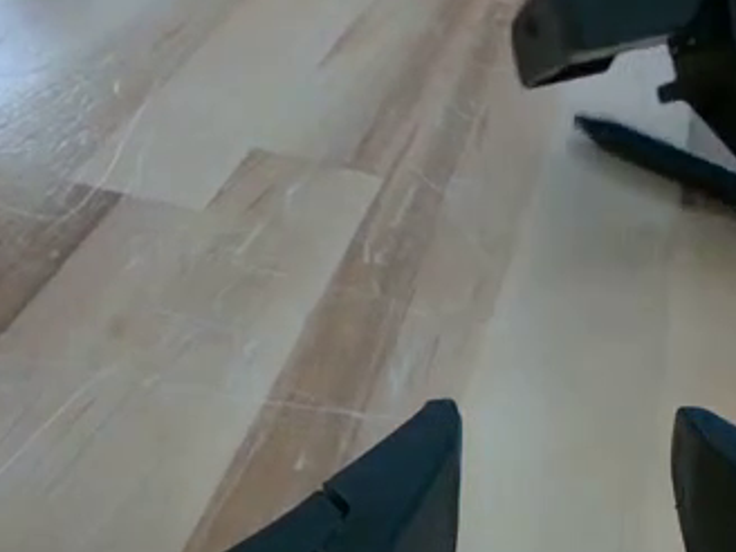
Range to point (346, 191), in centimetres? Close to 22.7 centimetres.
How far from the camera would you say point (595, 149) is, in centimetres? I'd say 23.8 centimetres.
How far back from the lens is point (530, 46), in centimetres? 18.7 centimetres or so.
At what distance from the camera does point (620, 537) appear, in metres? About 0.147 metres from the camera.
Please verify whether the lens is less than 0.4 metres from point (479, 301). Yes.
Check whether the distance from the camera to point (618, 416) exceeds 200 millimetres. No.
